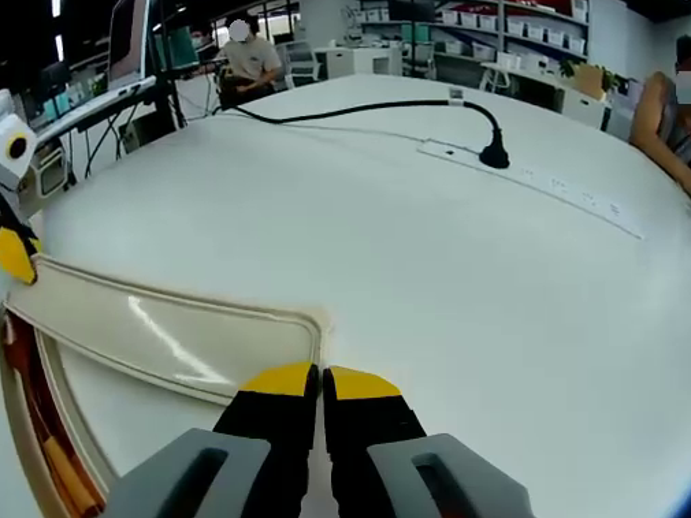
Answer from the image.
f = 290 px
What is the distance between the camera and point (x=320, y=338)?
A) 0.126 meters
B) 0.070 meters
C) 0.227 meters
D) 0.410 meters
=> A)
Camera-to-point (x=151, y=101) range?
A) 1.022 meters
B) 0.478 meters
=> B)
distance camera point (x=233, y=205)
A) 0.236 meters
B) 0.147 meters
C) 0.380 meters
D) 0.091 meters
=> A)
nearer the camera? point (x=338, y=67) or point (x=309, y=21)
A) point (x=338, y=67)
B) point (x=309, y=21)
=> A)
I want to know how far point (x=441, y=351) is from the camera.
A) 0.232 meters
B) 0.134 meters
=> B)
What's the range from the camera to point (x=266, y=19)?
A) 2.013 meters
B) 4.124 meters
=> B)
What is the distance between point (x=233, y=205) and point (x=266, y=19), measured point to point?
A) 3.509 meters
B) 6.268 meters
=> B)
